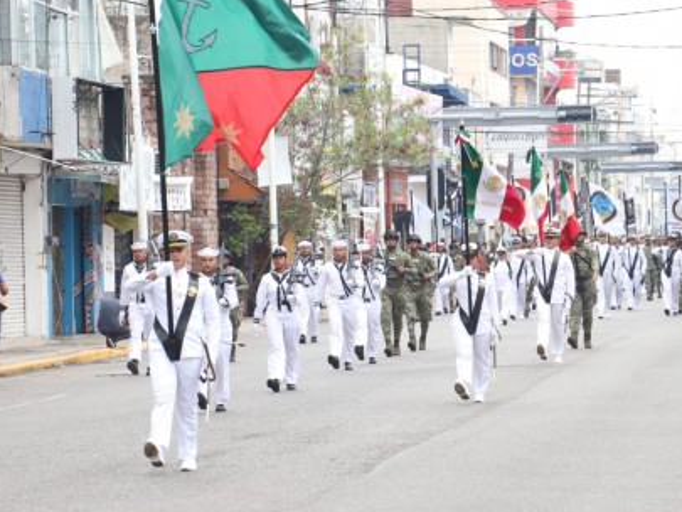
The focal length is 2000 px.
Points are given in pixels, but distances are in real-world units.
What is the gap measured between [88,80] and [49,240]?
3.43 metres

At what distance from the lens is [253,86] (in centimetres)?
1792

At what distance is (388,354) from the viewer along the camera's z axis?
31184 millimetres

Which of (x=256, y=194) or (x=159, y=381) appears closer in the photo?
(x=159, y=381)

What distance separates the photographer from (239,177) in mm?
53571

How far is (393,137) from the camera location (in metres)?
54.1

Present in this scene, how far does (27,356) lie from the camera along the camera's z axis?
34.1 metres

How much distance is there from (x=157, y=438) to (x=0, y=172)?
24.1 m

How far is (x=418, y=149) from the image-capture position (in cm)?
5498

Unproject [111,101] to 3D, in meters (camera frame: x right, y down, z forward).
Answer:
(-4.72, -3.18, 41.31)

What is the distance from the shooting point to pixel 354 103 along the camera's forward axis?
178 ft

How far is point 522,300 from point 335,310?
20434 millimetres

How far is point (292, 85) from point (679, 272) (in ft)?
80.2

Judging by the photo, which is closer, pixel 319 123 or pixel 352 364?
pixel 352 364

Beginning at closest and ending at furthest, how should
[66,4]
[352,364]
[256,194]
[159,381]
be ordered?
1. [159,381]
2. [352,364]
3. [66,4]
4. [256,194]

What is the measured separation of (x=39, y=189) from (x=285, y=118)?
1435cm

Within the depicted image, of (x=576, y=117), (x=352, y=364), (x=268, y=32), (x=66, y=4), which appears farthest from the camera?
(x=576, y=117)

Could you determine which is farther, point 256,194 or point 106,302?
point 256,194

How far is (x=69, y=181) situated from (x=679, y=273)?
13004 millimetres

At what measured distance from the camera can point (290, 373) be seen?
79.6ft

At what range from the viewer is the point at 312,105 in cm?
5377

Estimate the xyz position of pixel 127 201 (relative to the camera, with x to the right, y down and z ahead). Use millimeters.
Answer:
(-4364, -1118, 40902)

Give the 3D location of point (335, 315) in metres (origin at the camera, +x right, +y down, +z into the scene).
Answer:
(-0.07, 0.85, 28.59)
